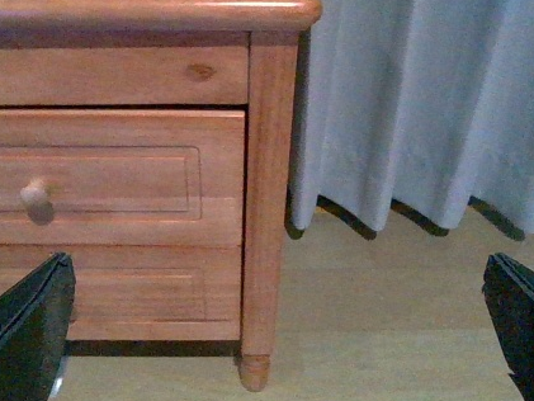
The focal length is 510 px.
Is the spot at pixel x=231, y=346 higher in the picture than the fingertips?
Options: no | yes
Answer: no
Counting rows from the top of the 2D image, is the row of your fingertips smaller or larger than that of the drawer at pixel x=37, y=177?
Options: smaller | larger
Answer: larger
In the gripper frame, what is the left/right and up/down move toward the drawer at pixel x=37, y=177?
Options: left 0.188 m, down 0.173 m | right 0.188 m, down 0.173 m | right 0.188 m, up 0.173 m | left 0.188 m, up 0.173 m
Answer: left 0.188 m, down 0.173 m
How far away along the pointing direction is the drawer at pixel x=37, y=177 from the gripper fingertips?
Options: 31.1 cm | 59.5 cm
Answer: 31.1 cm
